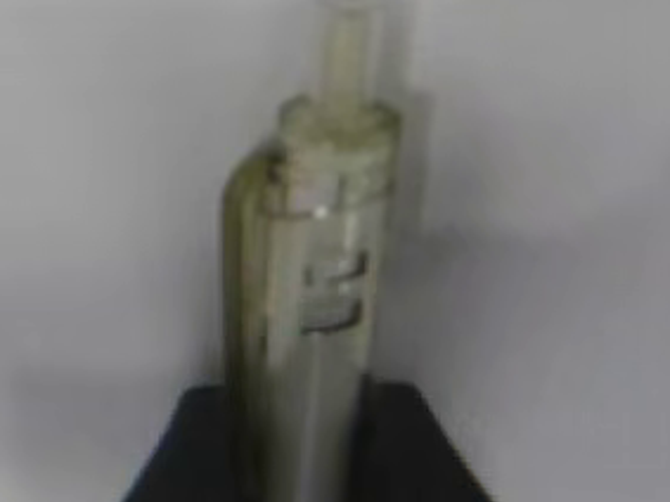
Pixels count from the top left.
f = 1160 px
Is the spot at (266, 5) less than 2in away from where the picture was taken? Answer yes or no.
No.
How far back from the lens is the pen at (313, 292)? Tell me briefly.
Roughly 4.0in.
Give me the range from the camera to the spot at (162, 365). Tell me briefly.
Depth: 4.7in.
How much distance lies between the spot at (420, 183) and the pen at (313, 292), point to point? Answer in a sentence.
I get 0.6in.
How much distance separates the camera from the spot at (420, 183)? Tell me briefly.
Somewhere near 4.2in.
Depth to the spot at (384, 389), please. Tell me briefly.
4.6in from the camera.
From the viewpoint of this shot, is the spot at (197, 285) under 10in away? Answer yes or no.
Yes.
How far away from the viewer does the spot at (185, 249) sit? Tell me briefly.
4.4in, roughly.
